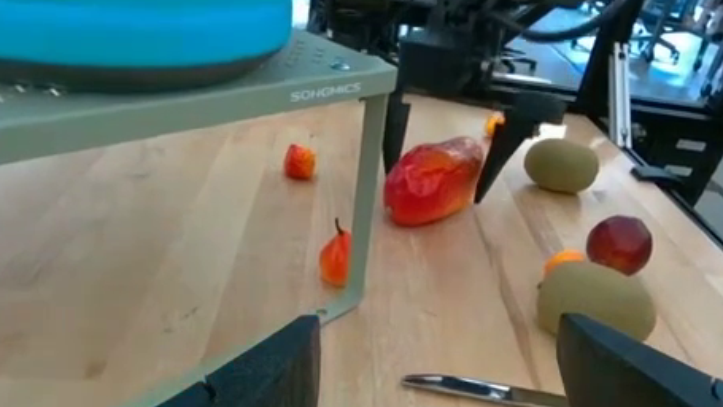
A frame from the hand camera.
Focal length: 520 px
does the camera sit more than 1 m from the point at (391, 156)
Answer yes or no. no
